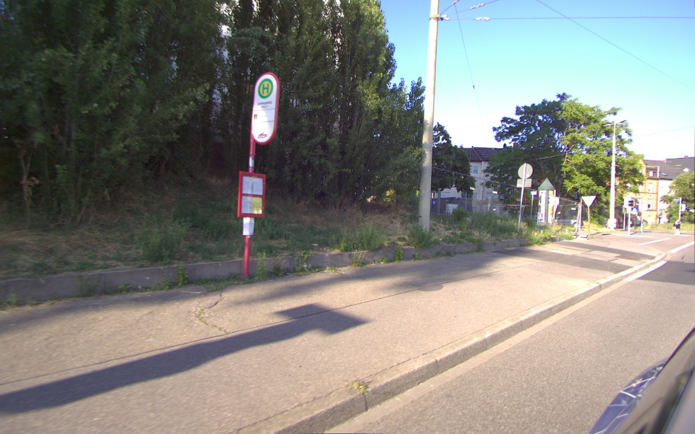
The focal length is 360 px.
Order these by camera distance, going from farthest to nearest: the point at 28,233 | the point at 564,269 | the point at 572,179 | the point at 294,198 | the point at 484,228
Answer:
the point at 572,179 → the point at 484,228 → the point at 294,198 → the point at 564,269 → the point at 28,233

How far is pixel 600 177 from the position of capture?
51.0m

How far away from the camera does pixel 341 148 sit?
11.2 metres

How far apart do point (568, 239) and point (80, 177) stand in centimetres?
1739

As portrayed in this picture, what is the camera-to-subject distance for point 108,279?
5.04 m

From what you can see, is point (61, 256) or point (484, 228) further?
point (484, 228)

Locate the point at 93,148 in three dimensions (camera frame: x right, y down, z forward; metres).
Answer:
(-4.40, -1.10, 6.34)

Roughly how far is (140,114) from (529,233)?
1364cm

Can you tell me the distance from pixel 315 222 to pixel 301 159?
1740 mm

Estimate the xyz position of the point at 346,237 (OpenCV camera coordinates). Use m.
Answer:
(0.09, 0.60, 8.94)

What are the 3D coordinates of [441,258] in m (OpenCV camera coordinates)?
(2.59, 1.14, 9.43)

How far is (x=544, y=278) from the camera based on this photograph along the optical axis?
7.47m

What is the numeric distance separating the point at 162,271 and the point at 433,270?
17.1 ft

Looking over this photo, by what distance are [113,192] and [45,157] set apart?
160cm

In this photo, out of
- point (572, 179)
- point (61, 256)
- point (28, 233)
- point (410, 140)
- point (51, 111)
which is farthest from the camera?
point (572, 179)

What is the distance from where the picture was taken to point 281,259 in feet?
22.3

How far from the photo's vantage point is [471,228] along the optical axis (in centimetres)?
1298

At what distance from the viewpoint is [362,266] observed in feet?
25.4

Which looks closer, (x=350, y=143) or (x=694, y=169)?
(x=350, y=143)

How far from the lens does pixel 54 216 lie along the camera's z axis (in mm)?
6313

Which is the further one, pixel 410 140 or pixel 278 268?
pixel 410 140

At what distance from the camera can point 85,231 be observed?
632cm

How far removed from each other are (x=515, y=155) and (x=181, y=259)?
173ft
